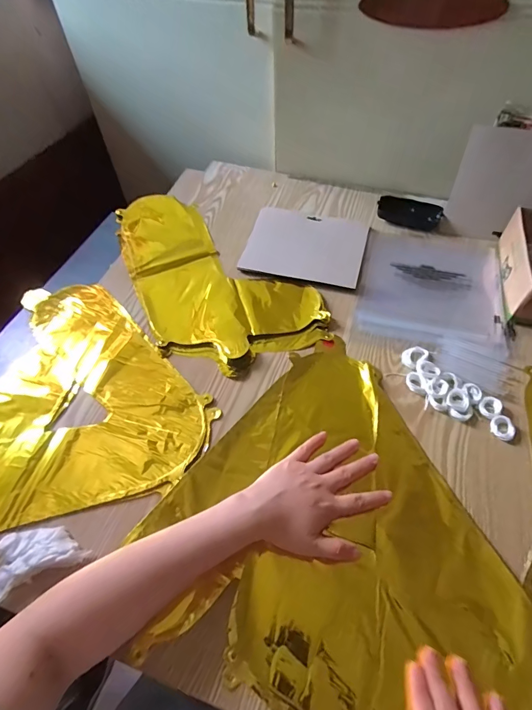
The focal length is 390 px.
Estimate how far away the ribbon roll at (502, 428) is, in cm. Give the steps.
Endpoints: (503, 414), (503, 441)
Actual span: about 3.1 cm
Span in pixels = 441 - 414 = 27 px
Distance = focal length * actual span / span in pixels = 390 * 3.1 / 27 = 44.8 cm
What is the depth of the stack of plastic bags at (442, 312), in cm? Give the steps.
Endpoints: (490, 249), (490, 393)
Actual span: about 21.9 cm
Span in pixels = 393 - 249 = 144 px
Distance = focal length * actual span / span in pixels = 390 * 21.9 / 144 = 59.3 cm
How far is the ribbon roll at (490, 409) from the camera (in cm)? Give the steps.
Endpoints: (478, 408), (503, 408)
Actual span: about 3.1 cm
Span in pixels = 503 - 478 = 25 px
Distance = focal length * actual span / span in pixels = 390 * 3.1 / 25 = 48.4 cm
